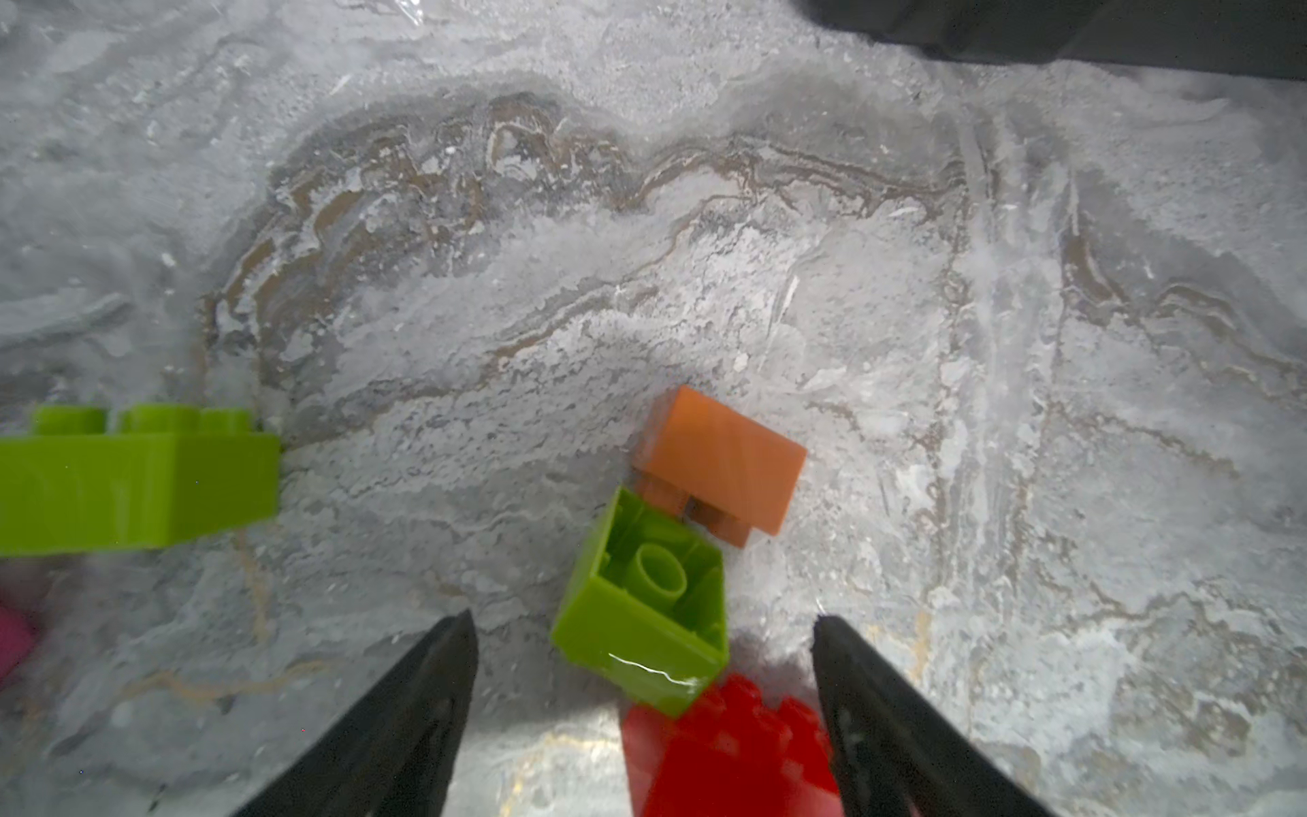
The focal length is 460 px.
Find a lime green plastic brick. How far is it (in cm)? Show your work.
Position in the image: (156, 483)
Edges: (139, 405), (140, 547)
Size in the image = sqrt((140 - 139)**2 + (547 - 405)**2) = 142 px
Physical size ~ 2.5 cm
Distance from the camera = focal length * physical size / size in the image = 460 * 2.5 / 142 = 8.1 cm
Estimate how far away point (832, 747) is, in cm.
9.0
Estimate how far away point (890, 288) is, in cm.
14.2
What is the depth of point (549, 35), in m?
0.13
